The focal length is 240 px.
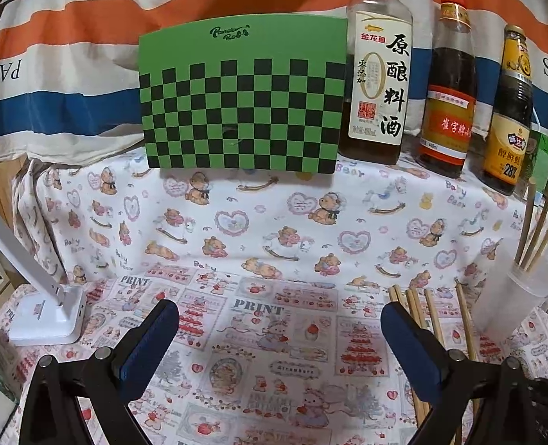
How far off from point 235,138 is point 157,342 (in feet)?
0.520

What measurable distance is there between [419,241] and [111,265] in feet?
1.434

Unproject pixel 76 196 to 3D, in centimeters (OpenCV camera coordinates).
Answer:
(-28.9, -4.1, 26.3)

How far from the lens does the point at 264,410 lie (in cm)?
14.7

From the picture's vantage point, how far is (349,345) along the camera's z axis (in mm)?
204

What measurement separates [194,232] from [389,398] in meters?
0.264

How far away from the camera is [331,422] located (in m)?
0.136

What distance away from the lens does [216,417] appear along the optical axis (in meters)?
0.138

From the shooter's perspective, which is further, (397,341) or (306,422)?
(306,422)

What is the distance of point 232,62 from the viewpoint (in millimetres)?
152

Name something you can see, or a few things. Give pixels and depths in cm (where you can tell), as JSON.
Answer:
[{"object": "green carton", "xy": [541, 163]}, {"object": "green checkered board", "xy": [239, 96], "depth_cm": 16.7}]

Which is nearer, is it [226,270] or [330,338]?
[330,338]

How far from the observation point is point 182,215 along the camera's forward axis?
25.6cm

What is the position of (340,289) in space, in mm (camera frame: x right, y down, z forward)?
(80, 80, 275)

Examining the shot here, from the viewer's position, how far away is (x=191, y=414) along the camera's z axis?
0.451ft

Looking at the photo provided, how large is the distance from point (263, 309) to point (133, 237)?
0.185m

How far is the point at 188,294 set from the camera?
0.259m

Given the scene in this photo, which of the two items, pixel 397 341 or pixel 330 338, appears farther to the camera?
pixel 330 338
